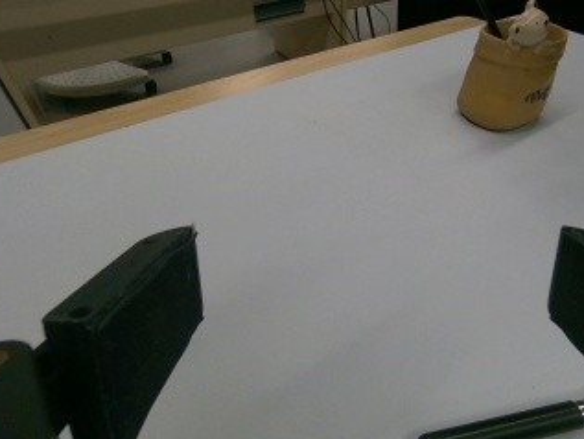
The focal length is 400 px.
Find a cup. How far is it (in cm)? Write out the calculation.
Pixel: (511, 71)
Edges: (472, 59), (550, 87)
Size in pixels = sqrt((550 - 472)^2 + (87 - 59)^2) = 83 px
Real size ≈ 7.3 cm
Distance from the camera = focal length * real size / size in pixels = 400 * 7.3 / 83 = 35.2 cm
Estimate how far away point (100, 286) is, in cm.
6.5
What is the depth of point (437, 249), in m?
0.262
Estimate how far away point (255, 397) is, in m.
0.191
